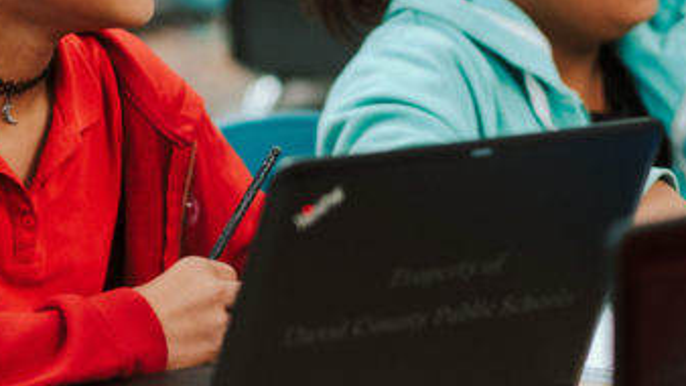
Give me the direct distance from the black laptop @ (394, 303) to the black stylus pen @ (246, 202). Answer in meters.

My estimate is 0.25 metres.

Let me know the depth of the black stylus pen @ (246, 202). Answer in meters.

Looks like 1.98 metres.

